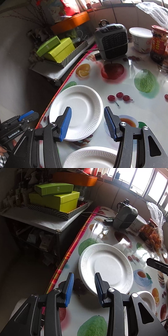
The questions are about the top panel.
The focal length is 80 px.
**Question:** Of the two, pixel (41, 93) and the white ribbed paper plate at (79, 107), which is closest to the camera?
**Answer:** the white ribbed paper plate at (79, 107)

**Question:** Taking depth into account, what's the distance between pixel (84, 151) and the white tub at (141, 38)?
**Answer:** 0.393m

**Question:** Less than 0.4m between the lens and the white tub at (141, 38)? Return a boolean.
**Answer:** true

